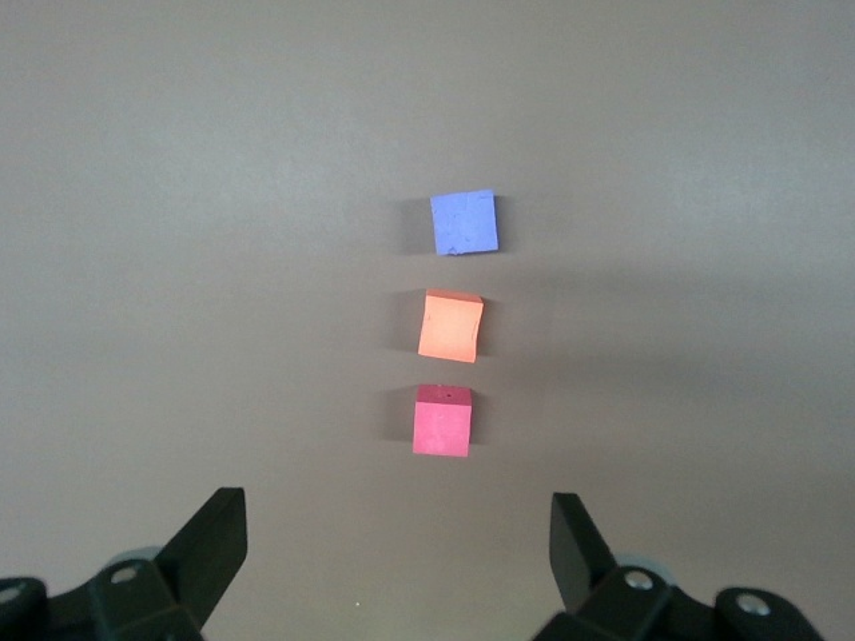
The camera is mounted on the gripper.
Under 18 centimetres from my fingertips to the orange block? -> no
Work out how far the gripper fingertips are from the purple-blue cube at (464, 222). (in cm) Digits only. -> 38.7
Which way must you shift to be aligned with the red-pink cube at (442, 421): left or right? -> right
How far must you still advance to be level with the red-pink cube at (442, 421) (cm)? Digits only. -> 38.5
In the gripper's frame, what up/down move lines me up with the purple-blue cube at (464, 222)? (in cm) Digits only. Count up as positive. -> 13.4
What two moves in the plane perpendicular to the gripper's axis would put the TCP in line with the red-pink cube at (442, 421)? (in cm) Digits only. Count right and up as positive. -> 2.1, -7.3
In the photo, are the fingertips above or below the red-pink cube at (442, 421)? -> below
